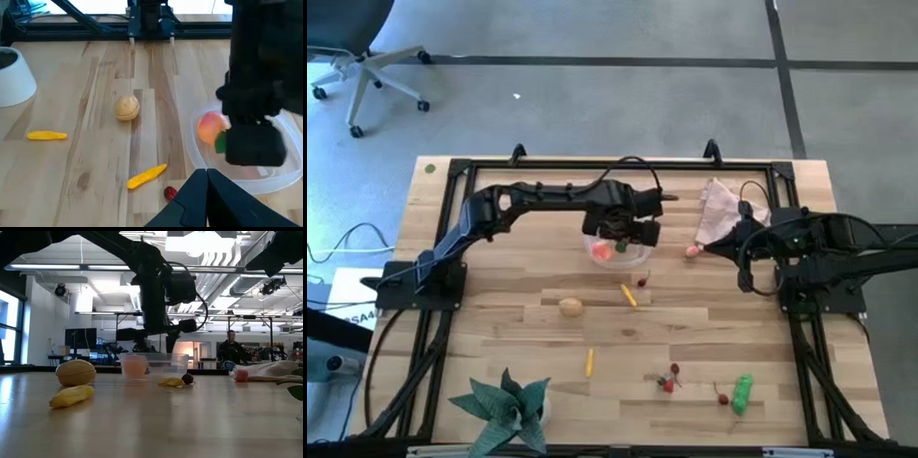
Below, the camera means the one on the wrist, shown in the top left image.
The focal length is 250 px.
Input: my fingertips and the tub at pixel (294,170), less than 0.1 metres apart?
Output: no
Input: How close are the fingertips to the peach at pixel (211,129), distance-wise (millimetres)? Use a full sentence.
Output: From the fingertips, the distance to the peach at pixel (211,129) comes to 296 millimetres.
